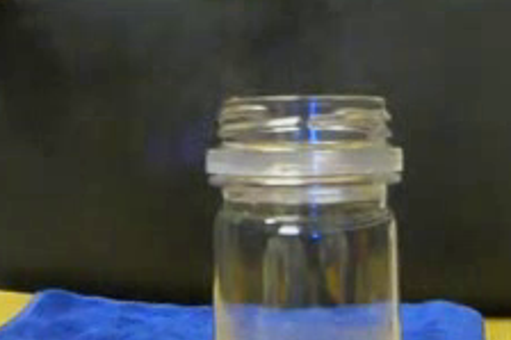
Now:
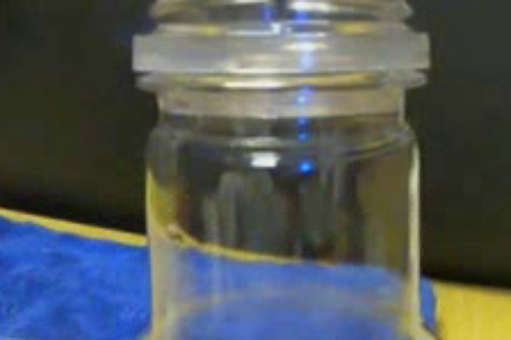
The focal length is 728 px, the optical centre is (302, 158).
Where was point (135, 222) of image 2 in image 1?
[197, 285]
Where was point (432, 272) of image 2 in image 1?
[475, 306]
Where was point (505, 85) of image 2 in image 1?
out of view
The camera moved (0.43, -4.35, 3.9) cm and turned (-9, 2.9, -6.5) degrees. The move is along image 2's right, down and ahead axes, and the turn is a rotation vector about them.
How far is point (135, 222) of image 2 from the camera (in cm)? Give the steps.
Same point in image 1: (197, 285)
Lens distortion: too large to triangulate
Estimated depth ≈ 65.7 cm
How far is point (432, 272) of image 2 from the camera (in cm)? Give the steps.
Same point in image 1: (475, 306)
Lens distortion: too large to triangulate
Estimated depth ≈ 59.2 cm
